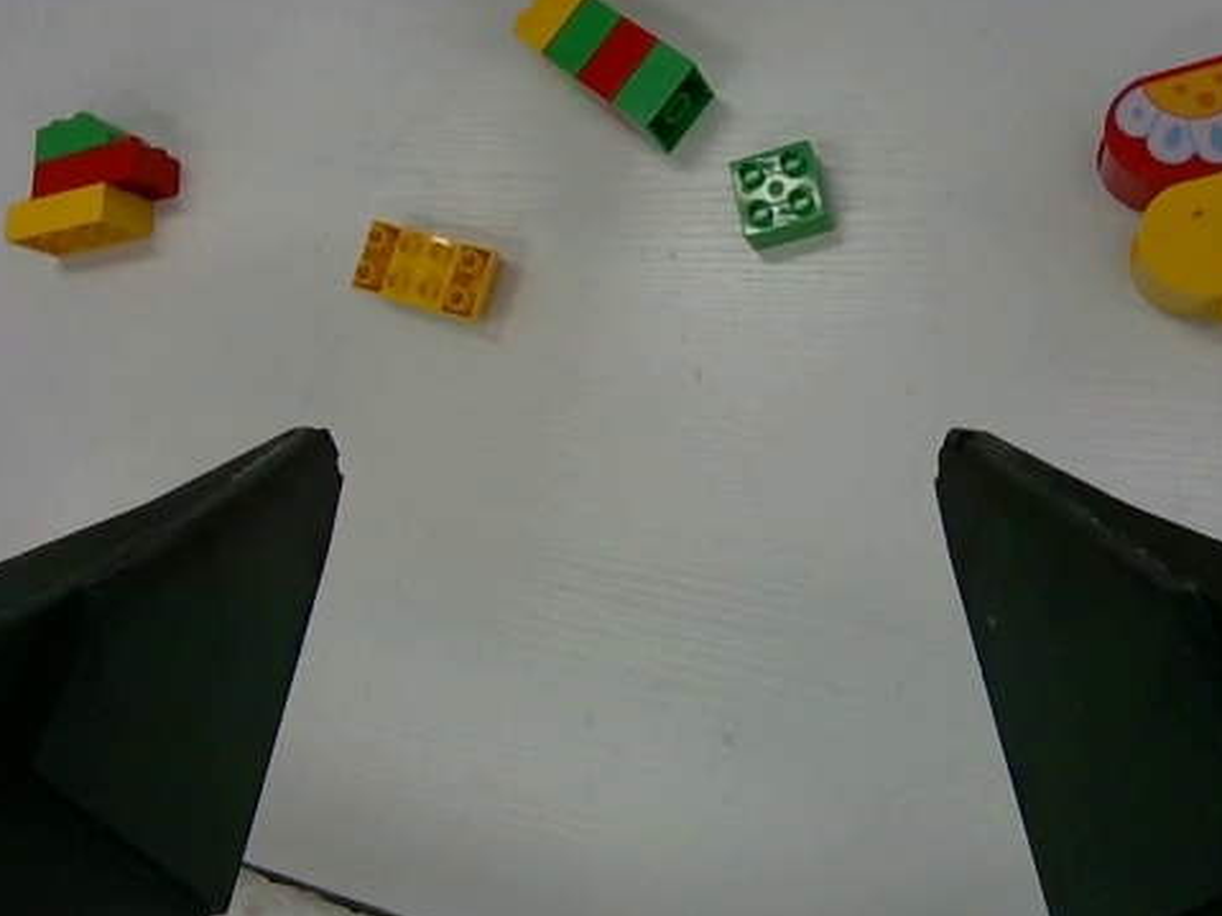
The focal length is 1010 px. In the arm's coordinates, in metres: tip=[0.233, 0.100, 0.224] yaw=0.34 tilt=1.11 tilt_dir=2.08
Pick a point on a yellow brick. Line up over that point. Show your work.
Yellow brick: pixel (93, 218)
Where the gripper would land: (851, 500)
Error right in the picture ≈ -0.344 m
Error up in the picture ≈ 0.138 m
Picture right, in the arm's axes = (cos(yaw), sin(yaw)) = (cos(0.34), sin(0.34)) = (0.943, 0.333)
Picture up, in the arm's axes = (-sin(yaw), cos(yaw)) = (-0.333, 0.943)
Move = error right * picture right + error up * picture up = -0.344 * (0.943, 0.333) + 0.138 * (-0.333, 0.943) = (-0.370, 0.016) m
Goal = tip + move = (0.233, 0.100) + (-0.370, 0.016) = (-0.137, 0.116) m
Distance to move = sqrt((-0.370)^2 + 0.016^2) = 0.370 m
Lined up before moving (within 0.02 m)? 0.370 >= 0.02, so no
